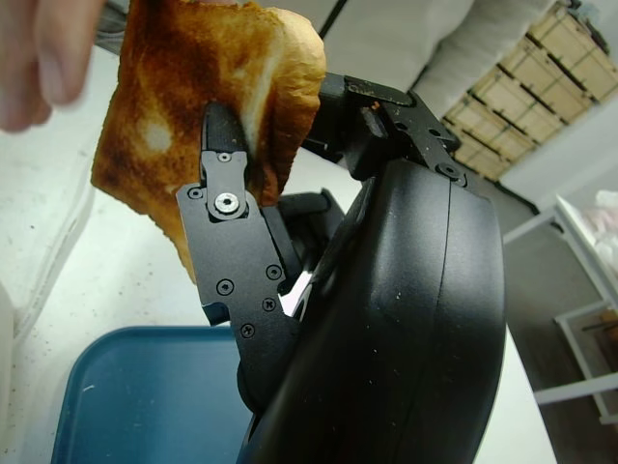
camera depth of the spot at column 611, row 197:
1.27 m
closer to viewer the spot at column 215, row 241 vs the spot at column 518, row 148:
the spot at column 215, row 241
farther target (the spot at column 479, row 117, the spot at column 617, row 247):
the spot at column 479, row 117
